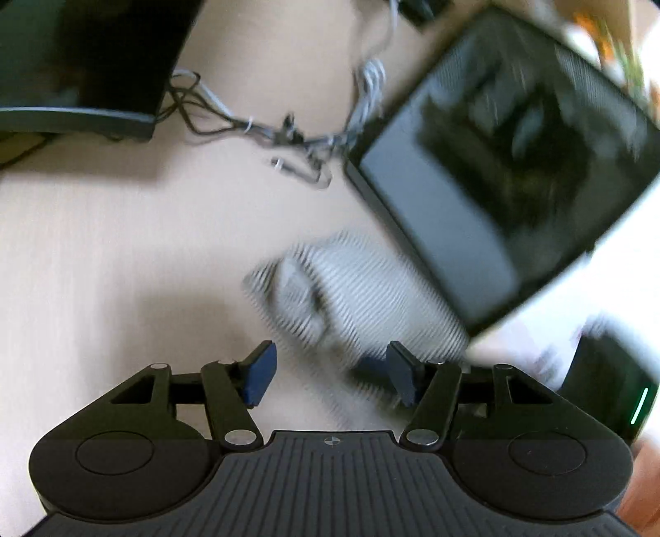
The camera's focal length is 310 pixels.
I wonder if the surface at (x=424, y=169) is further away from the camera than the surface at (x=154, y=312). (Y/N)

Y.

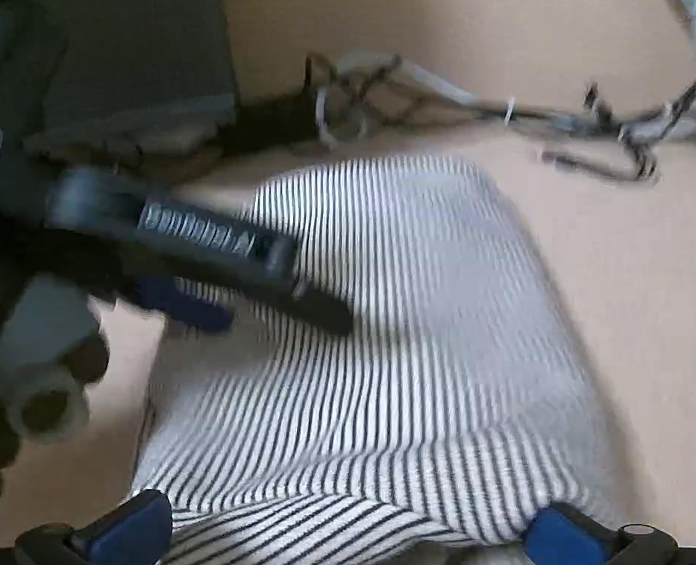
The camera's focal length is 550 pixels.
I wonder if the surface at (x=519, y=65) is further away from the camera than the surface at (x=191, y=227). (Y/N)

Y.

